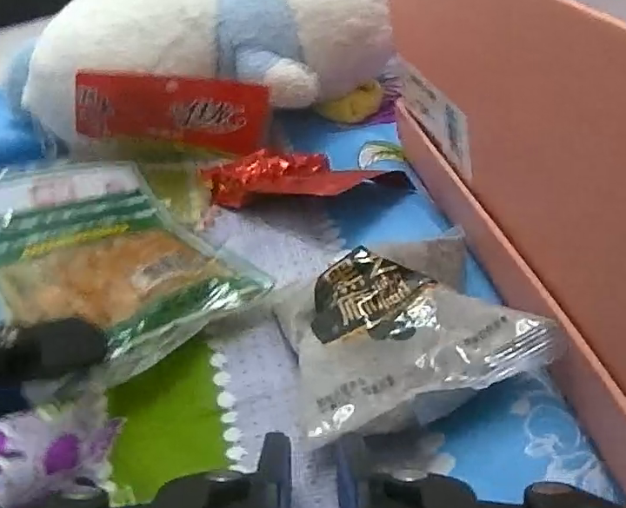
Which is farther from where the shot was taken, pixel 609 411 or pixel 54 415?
pixel 54 415

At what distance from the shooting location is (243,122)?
0.347 meters

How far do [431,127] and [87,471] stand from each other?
7.79 inches

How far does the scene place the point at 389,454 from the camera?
0.565ft

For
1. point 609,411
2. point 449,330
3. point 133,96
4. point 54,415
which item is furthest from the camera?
point 133,96

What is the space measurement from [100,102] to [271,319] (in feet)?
0.541

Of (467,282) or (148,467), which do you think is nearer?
(148,467)

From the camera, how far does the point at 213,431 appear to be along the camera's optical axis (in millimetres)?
203

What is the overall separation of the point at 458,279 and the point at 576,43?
0.116 metres

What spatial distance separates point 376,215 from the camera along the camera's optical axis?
284 mm

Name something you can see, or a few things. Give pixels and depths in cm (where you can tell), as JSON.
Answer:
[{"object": "green snack packet", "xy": [106, 269]}, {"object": "silver snack packet", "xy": [402, 347], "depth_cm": 17.4}]

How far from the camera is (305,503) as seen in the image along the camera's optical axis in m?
0.161

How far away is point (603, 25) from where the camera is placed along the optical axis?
0.120 meters

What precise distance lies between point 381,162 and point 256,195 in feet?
0.215

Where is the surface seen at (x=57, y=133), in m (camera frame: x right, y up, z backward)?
(-0.154, 0.075, -0.368)

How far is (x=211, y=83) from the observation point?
0.331 m

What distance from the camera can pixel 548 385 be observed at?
190mm

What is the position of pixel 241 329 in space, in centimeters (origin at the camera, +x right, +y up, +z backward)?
(-2.7, -2.8, -24.3)
